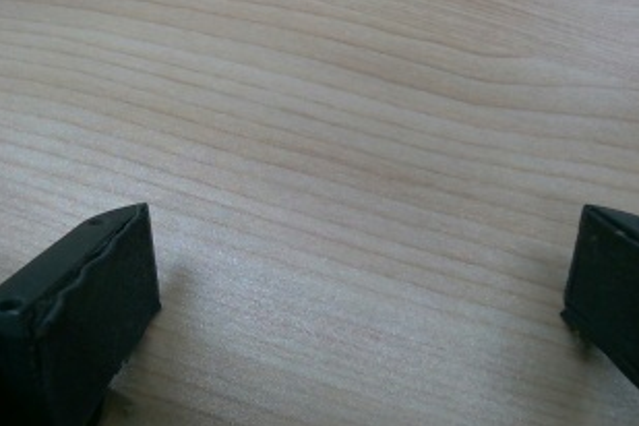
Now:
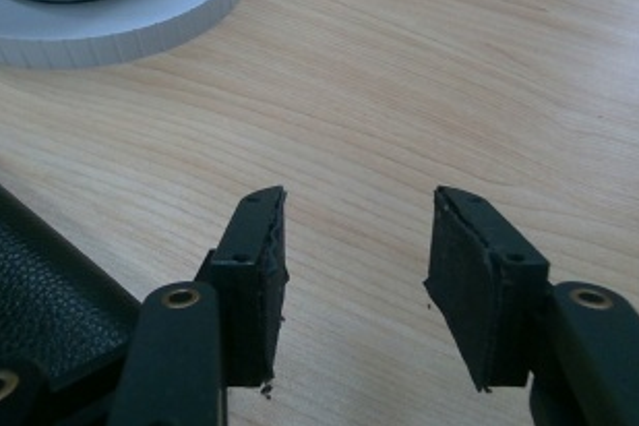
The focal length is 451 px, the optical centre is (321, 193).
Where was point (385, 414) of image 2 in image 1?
[361, 409]
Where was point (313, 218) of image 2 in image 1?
[241, 139]
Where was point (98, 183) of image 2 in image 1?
out of view
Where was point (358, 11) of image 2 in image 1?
out of view
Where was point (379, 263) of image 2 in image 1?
[338, 191]
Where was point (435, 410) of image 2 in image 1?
[432, 393]
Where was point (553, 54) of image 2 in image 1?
out of view
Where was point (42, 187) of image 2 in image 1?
out of view
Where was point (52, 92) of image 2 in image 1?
out of view
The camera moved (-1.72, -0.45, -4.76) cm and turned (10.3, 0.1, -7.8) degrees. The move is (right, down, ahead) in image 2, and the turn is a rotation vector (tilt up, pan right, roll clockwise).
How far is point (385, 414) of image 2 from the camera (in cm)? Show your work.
Match in image 1: (361, 409)
Lens distortion: small
Corrected for the turn = (361, 409) rotated by (-10.3, -0.1, 7.8) degrees = (326, 523)
Disparity in y = 523 - 414 = 109 px
Pixels from centre = 523 - 193 = 330 px
Depth = (focal length * move down - pixels from centre * move ahead) / disparity = (451 * (-0.45) - 330 * (-4.76)) / 109 = (-202.95 - (-1570.8)) / 109 = 1367.85 / 109 = 12.5 cm
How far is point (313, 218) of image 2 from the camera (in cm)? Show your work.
Match in image 1: (241, 139)
Lens distortion: small
Corrected for the turn = (241, 139) rotated by (-10.3, -0.1, 7.8) degrees = (243, 210)
Disparity in x = 243 - 313 = -70 px
Pixels from centre = 243 - 321 = -78 px
Depth = (focal length * move right - pixels from centre * move ahead) / disparity = (451 * (-1.72) - (-78) * (-4.76)) / (-70) = (-775.72 - 371.28) / (-70) = -1147 / (-70) = 16.4 cm
